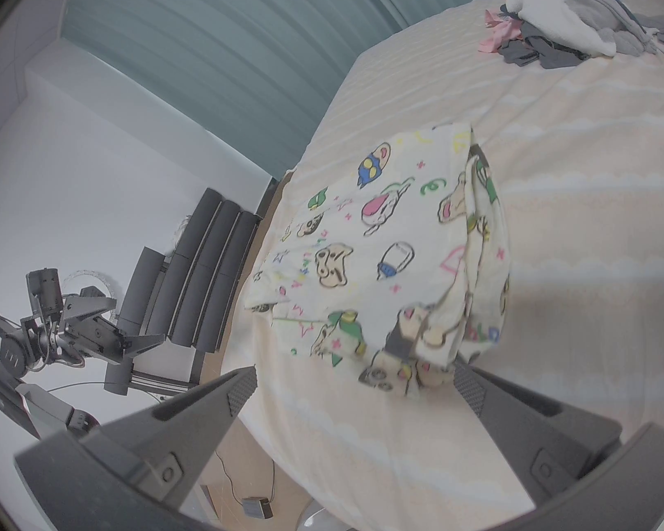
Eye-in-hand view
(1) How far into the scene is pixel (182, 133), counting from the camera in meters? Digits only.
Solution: 1.35
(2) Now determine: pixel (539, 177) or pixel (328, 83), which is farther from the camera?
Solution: pixel (328, 83)
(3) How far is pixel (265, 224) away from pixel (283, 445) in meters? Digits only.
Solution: 1.80
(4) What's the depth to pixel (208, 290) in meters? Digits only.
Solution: 1.49
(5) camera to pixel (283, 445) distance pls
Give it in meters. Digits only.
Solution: 0.19
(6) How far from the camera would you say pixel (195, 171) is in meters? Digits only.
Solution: 1.46
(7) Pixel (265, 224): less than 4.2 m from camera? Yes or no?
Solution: yes
